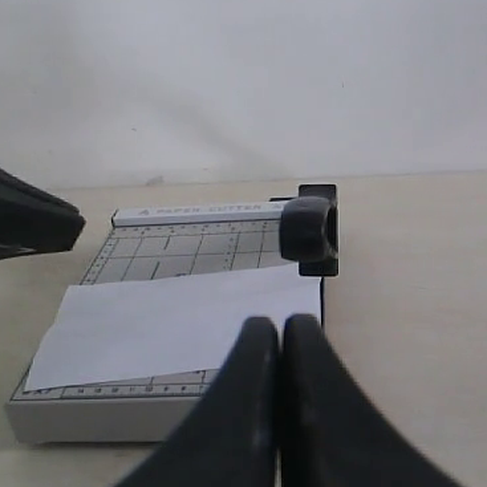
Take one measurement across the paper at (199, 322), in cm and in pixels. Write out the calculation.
Actual size ≈ 18.2 cm
Edge pixels: (43, 339), (320, 310)
Apparent size = √((320 - 43)² + (339 - 310)²) = 279 px
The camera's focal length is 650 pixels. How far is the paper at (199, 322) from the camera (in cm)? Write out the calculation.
Depth = focal length × actual size / apparent size = 650 × 18.2 / 279 = 42.4 cm
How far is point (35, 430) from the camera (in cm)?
38.7
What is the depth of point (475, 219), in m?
0.590
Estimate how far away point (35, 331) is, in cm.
50.3
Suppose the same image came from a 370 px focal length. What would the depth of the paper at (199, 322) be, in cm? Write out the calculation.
Depth = focal length × actual size / apparent size = 370 × 18.2 / 279 = 24.1 cm
